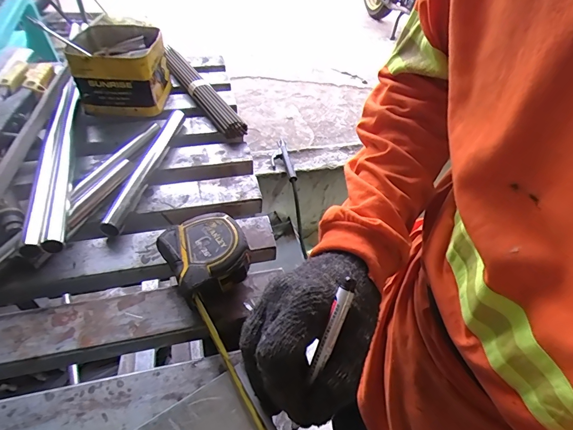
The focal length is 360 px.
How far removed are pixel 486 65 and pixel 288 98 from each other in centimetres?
172.1

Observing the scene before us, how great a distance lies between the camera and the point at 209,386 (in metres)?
0.284

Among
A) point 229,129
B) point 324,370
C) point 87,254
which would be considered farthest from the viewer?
point 229,129

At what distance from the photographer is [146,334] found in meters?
0.314

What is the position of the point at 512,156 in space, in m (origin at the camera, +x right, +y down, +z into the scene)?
(0.131, -0.034, 0.210)

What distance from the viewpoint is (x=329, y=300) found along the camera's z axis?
25.7cm

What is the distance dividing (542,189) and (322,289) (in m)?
0.148

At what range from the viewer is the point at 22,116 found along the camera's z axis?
19.17 inches

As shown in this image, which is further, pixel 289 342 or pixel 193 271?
pixel 193 271

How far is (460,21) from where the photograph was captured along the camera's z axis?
9.47 inches

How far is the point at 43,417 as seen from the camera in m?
0.265

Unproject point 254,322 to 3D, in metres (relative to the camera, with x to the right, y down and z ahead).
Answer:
(-0.025, 0.083, 0.278)

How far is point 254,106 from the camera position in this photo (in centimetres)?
181.9

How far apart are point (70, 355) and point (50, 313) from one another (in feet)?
0.151

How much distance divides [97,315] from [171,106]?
37.7 centimetres

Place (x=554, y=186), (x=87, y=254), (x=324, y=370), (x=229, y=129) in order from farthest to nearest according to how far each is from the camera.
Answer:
(x=229, y=129), (x=87, y=254), (x=324, y=370), (x=554, y=186)

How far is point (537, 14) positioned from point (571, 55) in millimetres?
32

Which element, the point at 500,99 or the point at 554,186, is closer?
the point at 554,186

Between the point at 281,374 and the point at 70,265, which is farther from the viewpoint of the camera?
the point at 70,265

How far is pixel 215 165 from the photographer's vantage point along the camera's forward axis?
0.486m

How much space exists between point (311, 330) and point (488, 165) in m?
0.157

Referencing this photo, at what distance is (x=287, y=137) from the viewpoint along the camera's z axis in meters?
1.616

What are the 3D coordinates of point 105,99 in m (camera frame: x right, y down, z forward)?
(-0.261, -0.166, 0.521)
